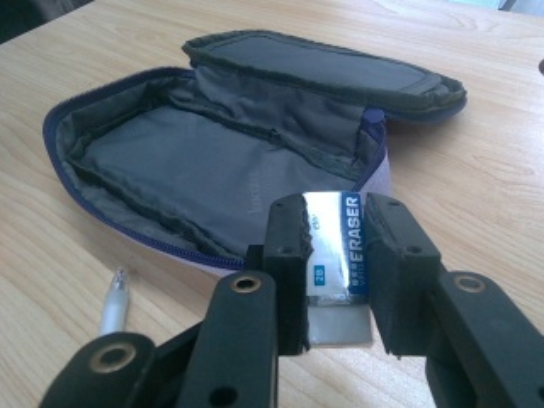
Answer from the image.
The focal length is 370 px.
What is the distance between the camera and the eraser located at 335,255?
95 mm
how far is it the point at 396,385 to the eraser located at 335,255
98 mm
Find the distance between the point at 447,335 and the camera.
64 mm
i need the depth for the point at 77,131
268 mm
How far away does the point at 179,28 sit from the point where this was shot?
420 mm
From the camera, how far is the point at 53,135?
242 mm
